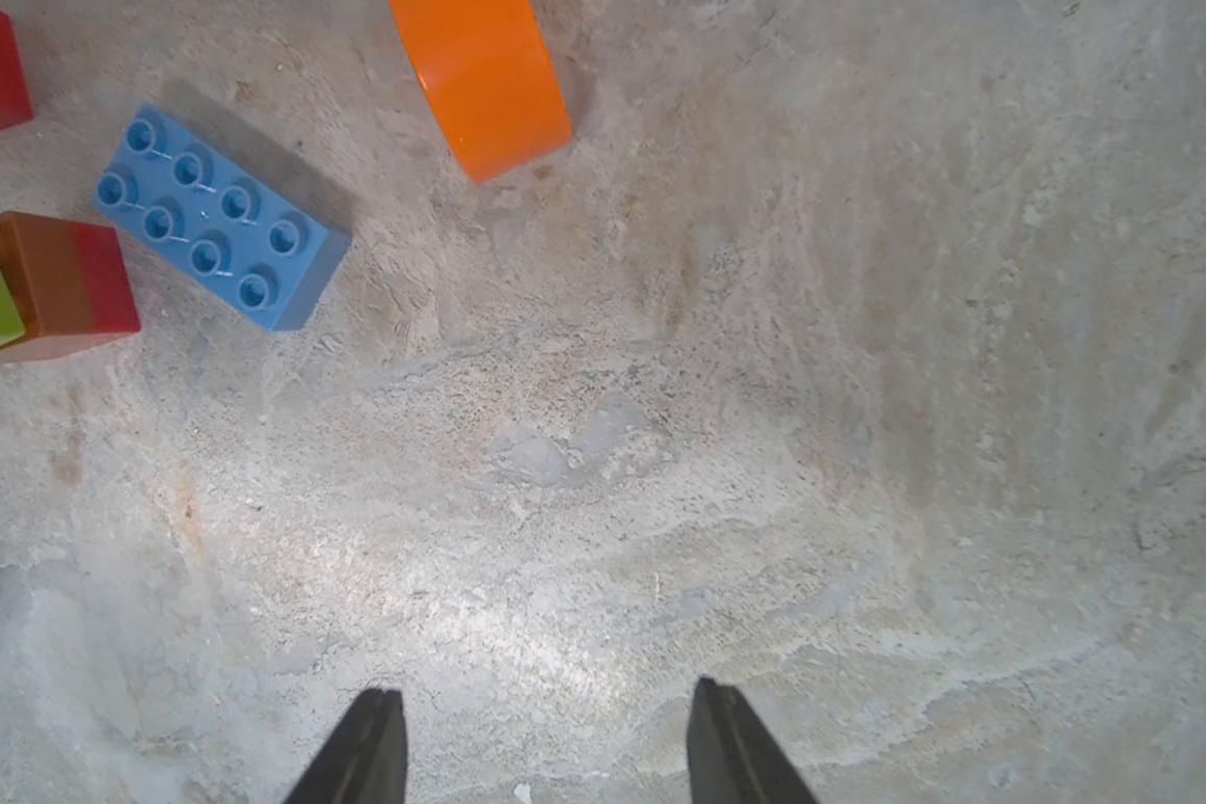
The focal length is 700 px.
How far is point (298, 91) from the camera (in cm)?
21.2
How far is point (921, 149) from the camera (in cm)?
19.5
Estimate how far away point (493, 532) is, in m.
0.210
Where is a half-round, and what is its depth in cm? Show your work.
Position in the image: (473, 38)
Opposite edges: (412, 66), (535, 18)
Span in pixels = √((535 − 412)² + (66 − 18)²) = 132 px
Actual span ≈ 3.2 cm
Distance from the camera = focal length × actual span ÷ span in pixels = 700 × 3.2 ÷ 132 = 17.0 cm
